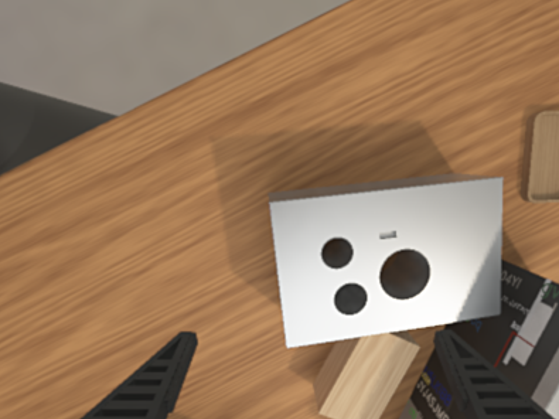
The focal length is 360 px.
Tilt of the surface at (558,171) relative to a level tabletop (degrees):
1 deg
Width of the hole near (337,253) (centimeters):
2.4 centimetres
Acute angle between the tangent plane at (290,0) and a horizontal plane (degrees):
0 deg
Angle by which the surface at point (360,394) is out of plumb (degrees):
90 deg
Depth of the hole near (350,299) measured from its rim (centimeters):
4.9 centimetres
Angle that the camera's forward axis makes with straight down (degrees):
8 deg
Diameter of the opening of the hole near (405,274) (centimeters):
4.1 centimetres
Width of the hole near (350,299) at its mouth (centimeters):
2.7 centimetres
